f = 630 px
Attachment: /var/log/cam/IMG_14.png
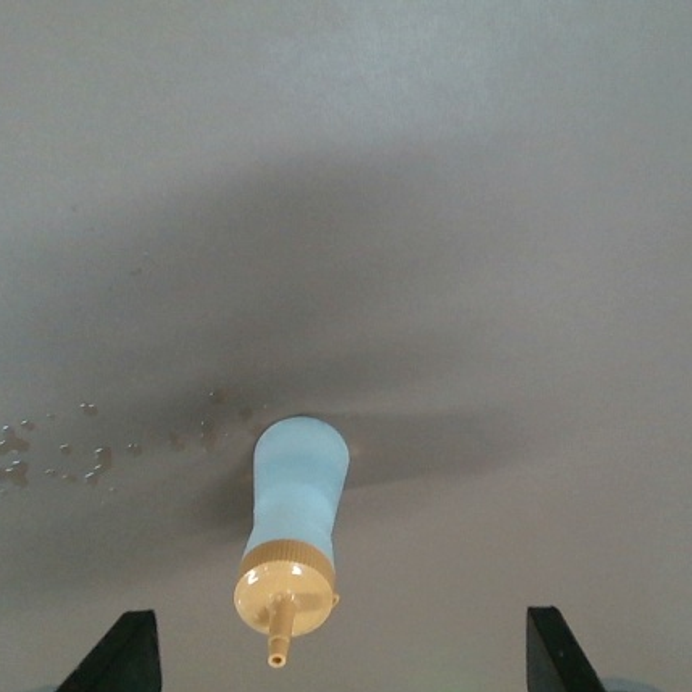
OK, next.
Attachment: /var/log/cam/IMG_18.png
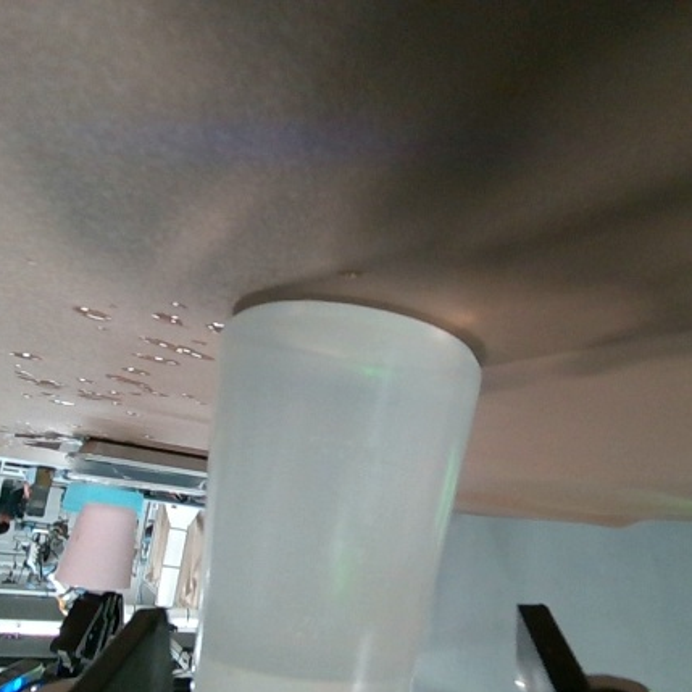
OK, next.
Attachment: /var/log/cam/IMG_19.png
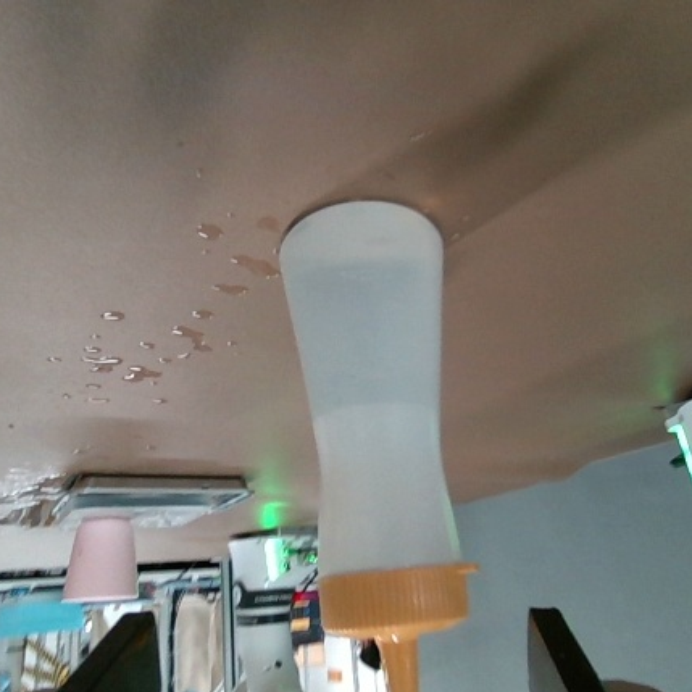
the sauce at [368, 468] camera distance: 217 mm
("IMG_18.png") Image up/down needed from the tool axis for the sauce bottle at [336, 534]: up
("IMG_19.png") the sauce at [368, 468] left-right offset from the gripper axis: right 5 mm
